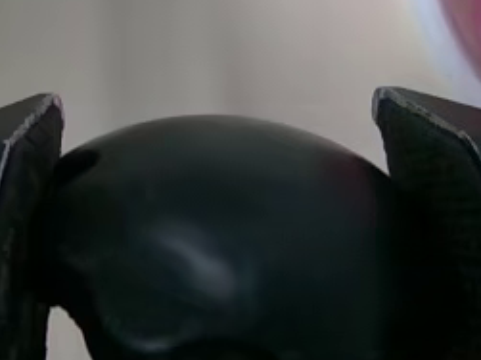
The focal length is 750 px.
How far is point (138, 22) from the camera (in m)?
0.216
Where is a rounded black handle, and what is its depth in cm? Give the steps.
Pixel: (232, 261)
Edge pixels: (74, 321), (412, 224)
Size in pixels = √((412 − 74)² + (321 − 224)²) = 352 px
Actual size ≈ 3.5 cm
Distance = focal length × actual size / size in pixels = 750 × 3.5 / 352 = 7.5 cm
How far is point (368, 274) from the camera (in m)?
0.070
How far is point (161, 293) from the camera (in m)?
0.067
